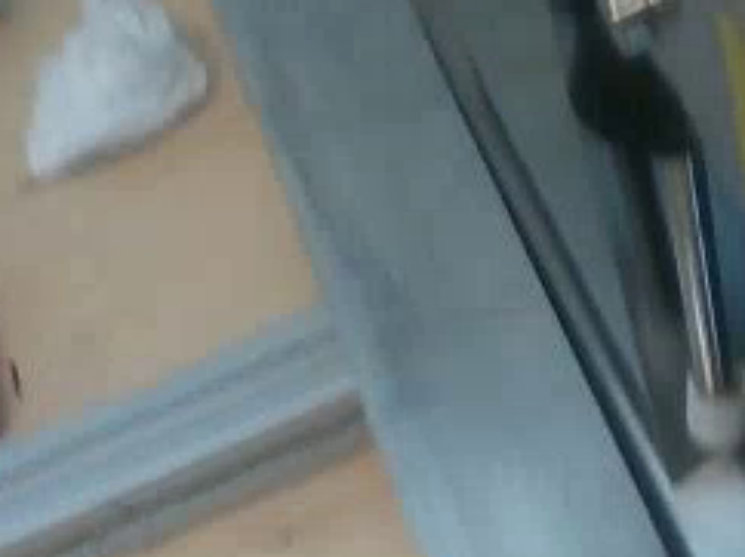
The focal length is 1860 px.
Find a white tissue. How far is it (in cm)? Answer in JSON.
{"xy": [121, 81], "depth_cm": 54.8}
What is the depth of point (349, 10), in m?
0.507
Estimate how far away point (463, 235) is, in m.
0.459
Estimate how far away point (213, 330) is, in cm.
52.4
